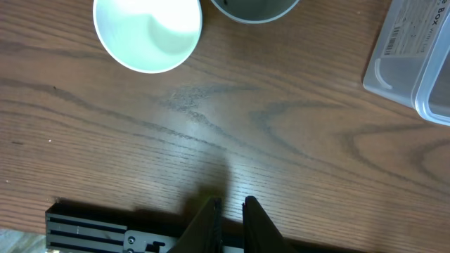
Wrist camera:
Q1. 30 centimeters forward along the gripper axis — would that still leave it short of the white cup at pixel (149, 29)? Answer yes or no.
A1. no

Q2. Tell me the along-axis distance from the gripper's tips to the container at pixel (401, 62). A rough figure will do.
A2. 0.13 meters

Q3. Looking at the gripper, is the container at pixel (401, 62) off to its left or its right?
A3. right

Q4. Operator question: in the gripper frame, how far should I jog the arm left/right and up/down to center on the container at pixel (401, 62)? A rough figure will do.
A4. right by 0.15 meters, up by 0.04 meters

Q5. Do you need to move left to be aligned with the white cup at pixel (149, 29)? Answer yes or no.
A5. yes

